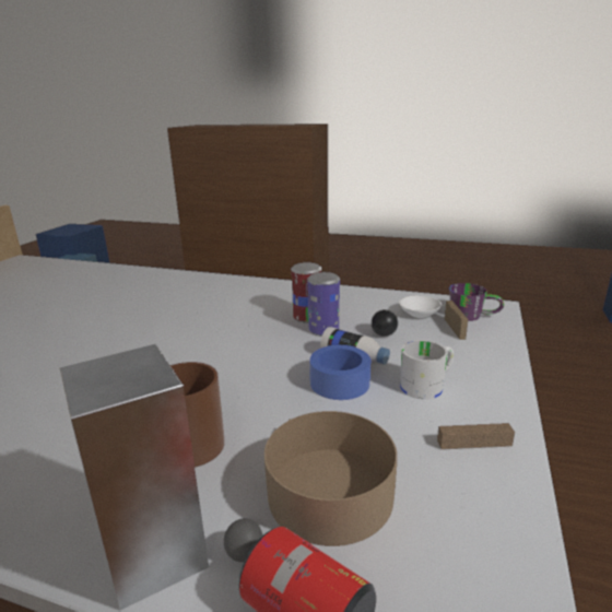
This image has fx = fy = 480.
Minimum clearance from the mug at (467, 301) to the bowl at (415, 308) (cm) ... 1.9 centimeters
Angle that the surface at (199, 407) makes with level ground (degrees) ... 90°
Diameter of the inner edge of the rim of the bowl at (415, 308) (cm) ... 8.8 centimeters
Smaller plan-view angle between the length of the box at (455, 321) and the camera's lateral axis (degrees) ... 87°
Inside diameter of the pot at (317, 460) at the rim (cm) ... 15.6 centimeters
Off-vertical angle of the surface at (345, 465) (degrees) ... 90°
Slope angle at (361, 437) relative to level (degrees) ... 89°
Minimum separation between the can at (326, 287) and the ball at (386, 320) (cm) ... 6.7 centimeters
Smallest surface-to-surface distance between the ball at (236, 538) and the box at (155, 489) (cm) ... 1.8 centimeters
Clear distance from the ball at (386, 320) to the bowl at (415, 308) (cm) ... 6.3 centimeters
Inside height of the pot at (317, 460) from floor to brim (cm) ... 6.3 centimeters
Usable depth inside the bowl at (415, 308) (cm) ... 2.4 centimeters
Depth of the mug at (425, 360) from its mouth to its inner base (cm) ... 6.6 centimeters
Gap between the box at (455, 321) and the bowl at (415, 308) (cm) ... 0.9 centimeters
